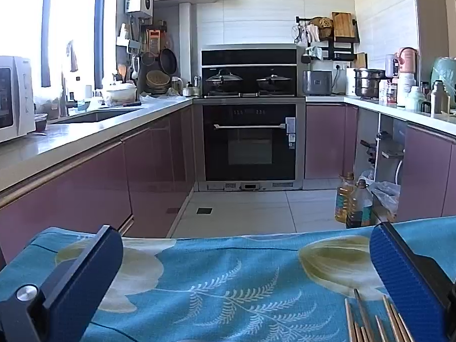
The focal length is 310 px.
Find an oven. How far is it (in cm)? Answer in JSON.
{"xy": [249, 140], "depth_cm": 251.9}
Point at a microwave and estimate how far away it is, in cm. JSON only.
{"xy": [1, 92], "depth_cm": 64.9}
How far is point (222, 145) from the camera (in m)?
2.527
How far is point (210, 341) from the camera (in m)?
0.235
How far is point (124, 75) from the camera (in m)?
2.191
